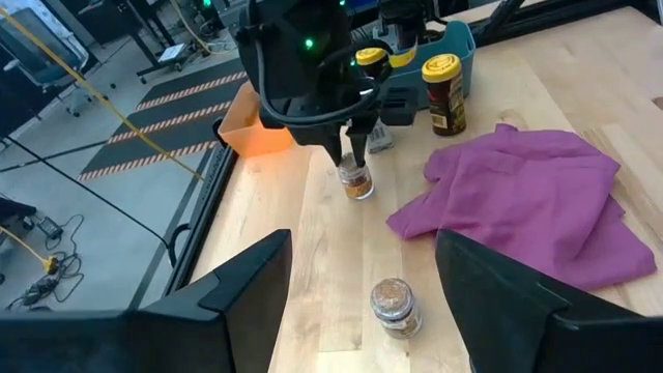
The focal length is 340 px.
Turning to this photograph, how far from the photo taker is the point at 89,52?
16.229 ft

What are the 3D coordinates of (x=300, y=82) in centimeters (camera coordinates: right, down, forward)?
(-2.7, -8.7, 27.0)

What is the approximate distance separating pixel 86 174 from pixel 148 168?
784 millimetres

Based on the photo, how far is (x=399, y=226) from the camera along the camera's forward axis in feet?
1.325

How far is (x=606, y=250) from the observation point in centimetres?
30.7

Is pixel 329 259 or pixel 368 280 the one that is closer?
pixel 368 280

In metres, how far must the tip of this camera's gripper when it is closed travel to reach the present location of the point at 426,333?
0.259

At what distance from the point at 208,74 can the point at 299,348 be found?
374.7 centimetres

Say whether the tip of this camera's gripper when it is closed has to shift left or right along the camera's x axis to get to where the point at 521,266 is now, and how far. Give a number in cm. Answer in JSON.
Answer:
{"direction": "right", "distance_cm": 3.3}

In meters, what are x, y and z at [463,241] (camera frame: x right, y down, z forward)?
(0.036, 0.014, 0.092)

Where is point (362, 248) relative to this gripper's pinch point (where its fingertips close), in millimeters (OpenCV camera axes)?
(24, 53, 307)

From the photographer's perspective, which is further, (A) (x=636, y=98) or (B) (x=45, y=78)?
(B) (x=45, y=78)

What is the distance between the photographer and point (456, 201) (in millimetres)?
375

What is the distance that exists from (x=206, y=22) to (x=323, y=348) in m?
5.007

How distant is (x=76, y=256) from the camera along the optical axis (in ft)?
6.983

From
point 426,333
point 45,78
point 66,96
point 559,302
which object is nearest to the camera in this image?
point 559,302

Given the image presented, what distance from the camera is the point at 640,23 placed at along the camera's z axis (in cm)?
52.7

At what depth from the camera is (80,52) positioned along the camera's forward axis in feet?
15.271

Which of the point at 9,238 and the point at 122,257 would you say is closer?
the point at 122,257

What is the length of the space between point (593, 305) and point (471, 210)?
0.324 m

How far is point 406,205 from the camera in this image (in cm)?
42.3

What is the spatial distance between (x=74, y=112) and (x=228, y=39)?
7.172 ft

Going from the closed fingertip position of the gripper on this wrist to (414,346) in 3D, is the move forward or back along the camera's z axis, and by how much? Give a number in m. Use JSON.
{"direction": "forward", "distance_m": 0.210}

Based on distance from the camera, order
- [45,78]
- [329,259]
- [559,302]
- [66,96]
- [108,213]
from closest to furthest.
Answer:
1. [559,302]
2. [329,259]
3. [108,213]
4. [45,78]
5. [66,96]

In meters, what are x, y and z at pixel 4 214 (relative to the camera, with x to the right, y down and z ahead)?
(-2.412, 0.184, 2.432)

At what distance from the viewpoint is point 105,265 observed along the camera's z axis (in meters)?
1.965

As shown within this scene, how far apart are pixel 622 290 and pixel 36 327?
39.2 cm
